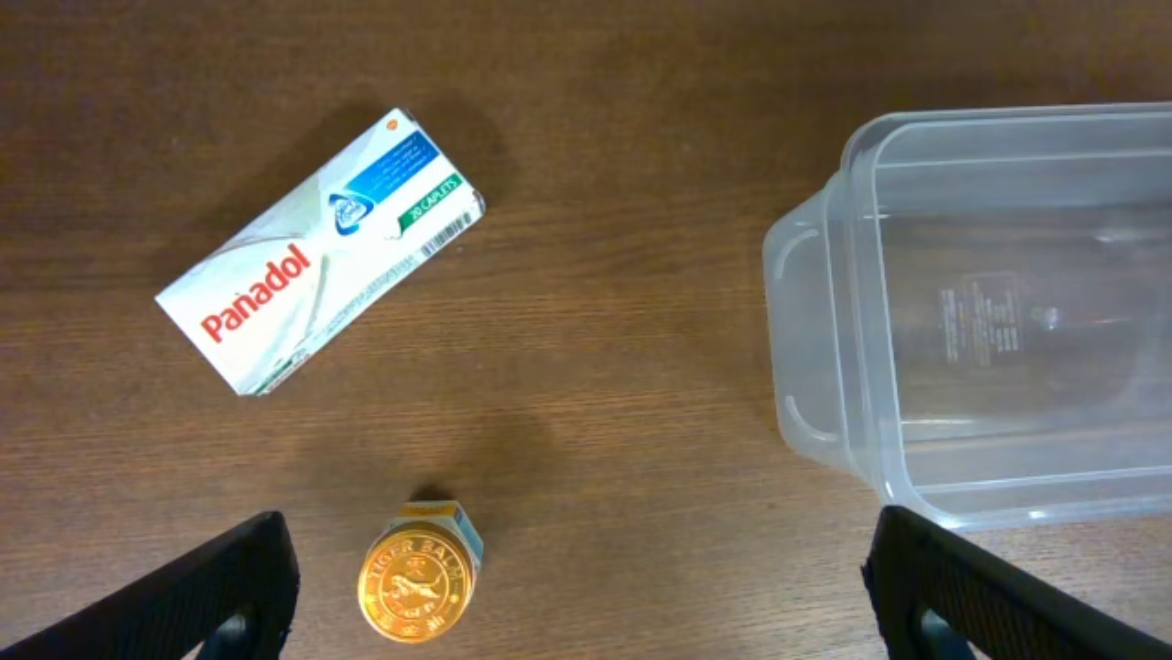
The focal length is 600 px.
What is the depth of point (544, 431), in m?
0.27
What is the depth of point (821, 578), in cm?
27.6
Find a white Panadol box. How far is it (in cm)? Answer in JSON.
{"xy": [266, 299], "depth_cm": 22.6}
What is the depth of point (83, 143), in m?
0.25
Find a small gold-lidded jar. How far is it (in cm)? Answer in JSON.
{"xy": [422, 567], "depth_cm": 20.4}
